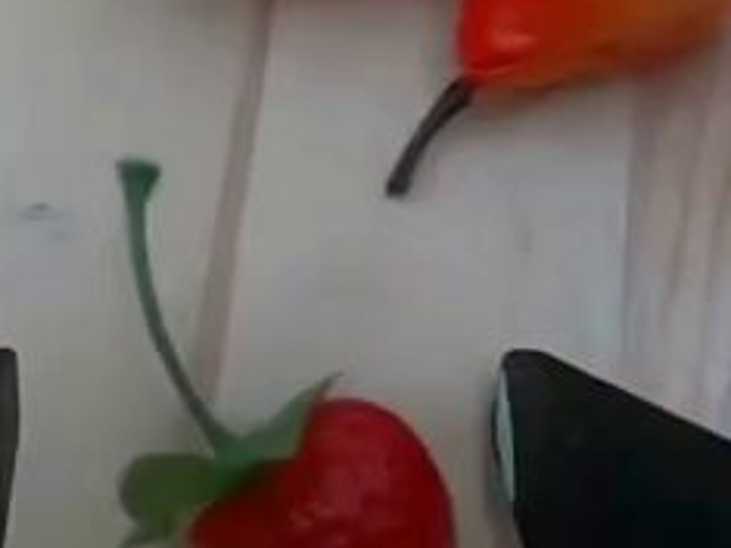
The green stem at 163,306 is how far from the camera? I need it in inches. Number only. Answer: 4.7
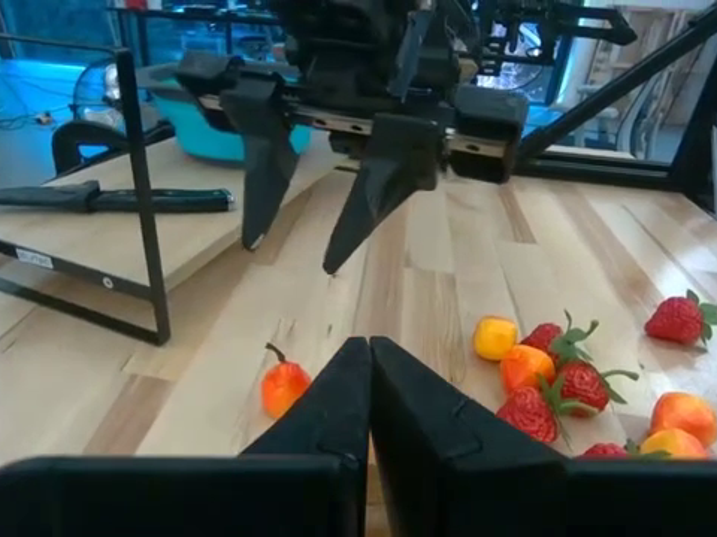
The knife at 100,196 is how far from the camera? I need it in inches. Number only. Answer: 14.7
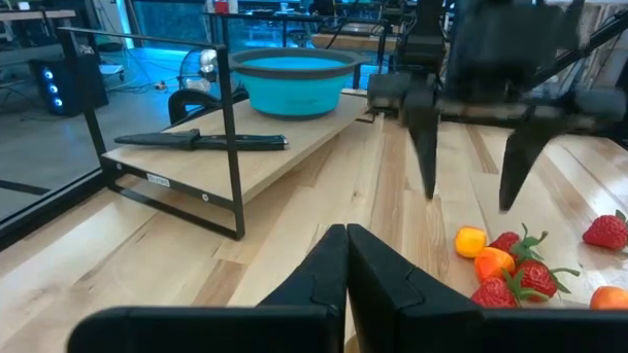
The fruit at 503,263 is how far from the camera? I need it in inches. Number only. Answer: 10.8
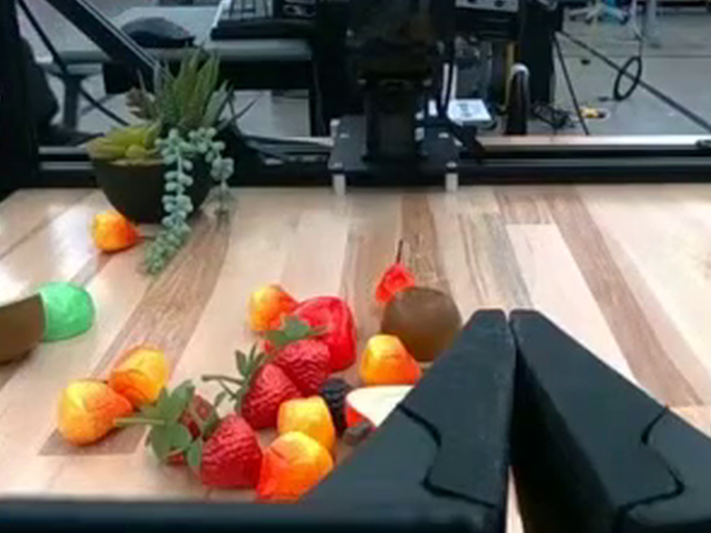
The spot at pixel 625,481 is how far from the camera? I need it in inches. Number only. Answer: 2.4
